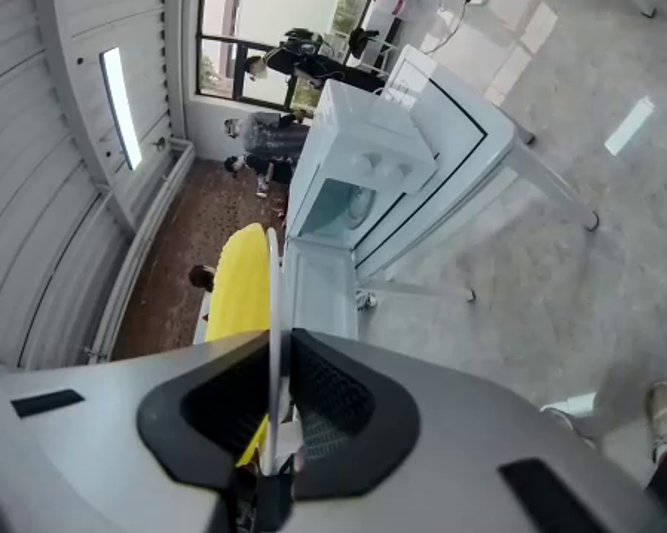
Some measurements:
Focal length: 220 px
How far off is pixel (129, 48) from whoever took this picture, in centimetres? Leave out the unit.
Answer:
98.4
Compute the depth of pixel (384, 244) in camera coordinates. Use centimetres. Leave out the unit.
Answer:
65.8
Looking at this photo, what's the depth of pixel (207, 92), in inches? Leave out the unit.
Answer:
98.3
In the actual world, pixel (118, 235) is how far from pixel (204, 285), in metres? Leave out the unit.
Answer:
1.753
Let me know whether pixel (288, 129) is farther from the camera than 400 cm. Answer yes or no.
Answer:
No.
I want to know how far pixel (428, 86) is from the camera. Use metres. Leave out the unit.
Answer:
0.474
